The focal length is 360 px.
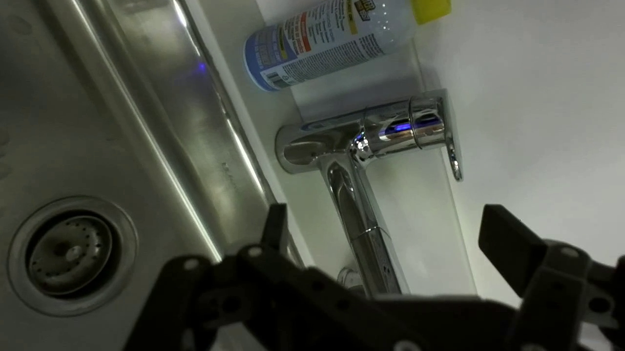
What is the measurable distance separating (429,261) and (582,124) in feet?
0.810

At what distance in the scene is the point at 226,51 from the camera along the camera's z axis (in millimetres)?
362

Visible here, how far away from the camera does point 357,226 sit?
310mm

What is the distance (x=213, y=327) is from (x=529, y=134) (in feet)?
1.266

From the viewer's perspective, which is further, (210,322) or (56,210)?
(56,210)

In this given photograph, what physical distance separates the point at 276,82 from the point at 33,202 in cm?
29.1

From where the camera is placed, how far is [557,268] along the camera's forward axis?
0.337 ft

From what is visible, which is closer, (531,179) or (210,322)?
(210,322)

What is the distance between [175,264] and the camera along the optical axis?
0.348ft

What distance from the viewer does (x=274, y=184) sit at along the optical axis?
0.401 m

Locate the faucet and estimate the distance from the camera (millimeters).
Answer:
[344,146], 356 millimeters

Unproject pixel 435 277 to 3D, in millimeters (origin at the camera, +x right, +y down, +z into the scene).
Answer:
(171, 143, 511)

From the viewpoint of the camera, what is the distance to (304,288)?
0.090 m

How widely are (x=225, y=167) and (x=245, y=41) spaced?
0.139 meters

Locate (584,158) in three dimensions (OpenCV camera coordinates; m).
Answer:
(0.280, -0.019, 0.374)

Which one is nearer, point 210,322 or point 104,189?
point 210,322

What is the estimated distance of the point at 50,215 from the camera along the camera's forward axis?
0.402 m

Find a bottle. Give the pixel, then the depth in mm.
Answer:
(324,46), 332 mm

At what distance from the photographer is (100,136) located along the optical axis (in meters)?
0.424
